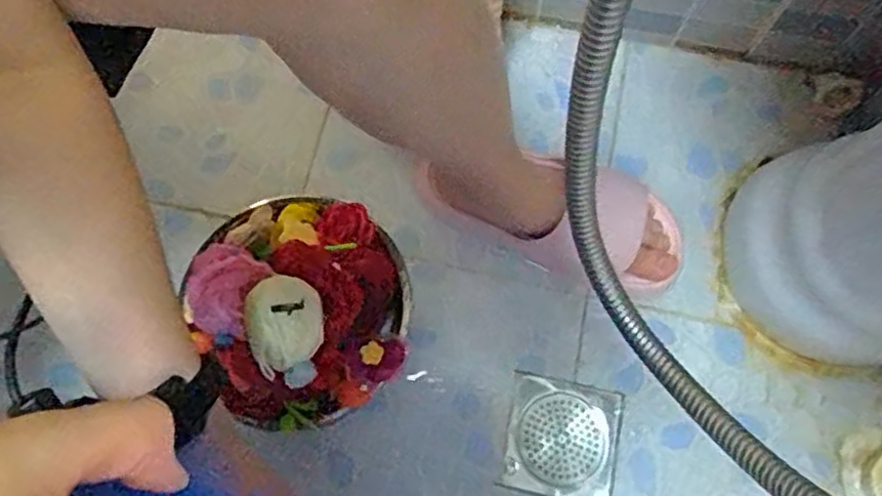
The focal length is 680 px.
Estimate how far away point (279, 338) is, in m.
0.476
